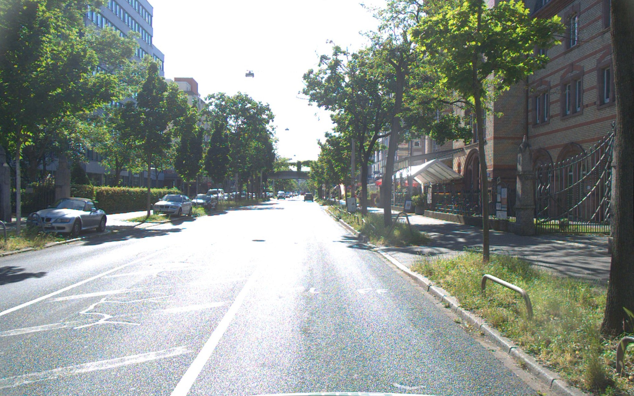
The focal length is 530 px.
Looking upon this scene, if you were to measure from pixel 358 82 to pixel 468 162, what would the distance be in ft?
45.6

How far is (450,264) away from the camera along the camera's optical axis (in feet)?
32.3

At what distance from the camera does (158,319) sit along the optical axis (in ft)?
21.2

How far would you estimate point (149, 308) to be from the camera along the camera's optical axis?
279 inches

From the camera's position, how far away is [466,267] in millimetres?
8916

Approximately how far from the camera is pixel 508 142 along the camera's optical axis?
31569mm

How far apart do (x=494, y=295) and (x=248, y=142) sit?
64.7 m

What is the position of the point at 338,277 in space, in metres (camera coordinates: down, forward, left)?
(1.47, 9.93, -0.31)

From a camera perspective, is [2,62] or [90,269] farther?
[2,62]

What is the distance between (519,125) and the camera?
3159 centimetres

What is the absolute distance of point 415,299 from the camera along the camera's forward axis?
8.03 meters

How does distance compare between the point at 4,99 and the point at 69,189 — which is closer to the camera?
the point at 4,99

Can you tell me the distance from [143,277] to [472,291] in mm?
5763

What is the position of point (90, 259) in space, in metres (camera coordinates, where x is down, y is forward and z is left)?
(1.47, 12.68, 5.50)

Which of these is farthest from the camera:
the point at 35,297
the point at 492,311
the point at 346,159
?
the point at 346,159

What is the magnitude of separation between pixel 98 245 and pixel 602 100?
21426 mm

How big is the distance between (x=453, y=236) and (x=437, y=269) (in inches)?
313

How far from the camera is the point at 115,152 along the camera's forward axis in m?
58.7

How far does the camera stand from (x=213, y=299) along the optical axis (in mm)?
7762

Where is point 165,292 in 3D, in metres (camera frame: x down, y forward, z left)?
(1.44, 8.19, 2.40)

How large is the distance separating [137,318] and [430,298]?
4271mm

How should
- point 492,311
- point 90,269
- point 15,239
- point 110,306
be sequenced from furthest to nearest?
point 15,239, point 90,269, point 110,306, point 492,311

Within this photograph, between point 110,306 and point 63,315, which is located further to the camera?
point 110,306
